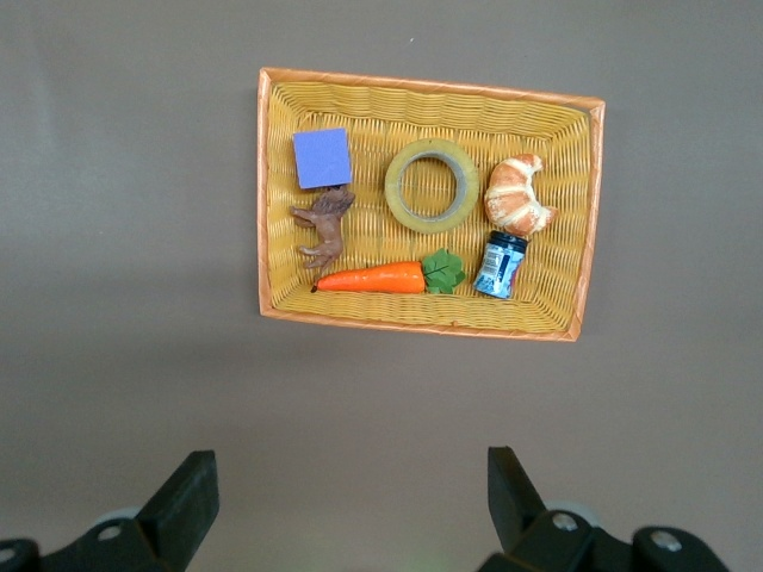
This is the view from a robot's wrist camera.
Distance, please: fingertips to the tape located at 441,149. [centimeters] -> 43.7 cm in a straight line.
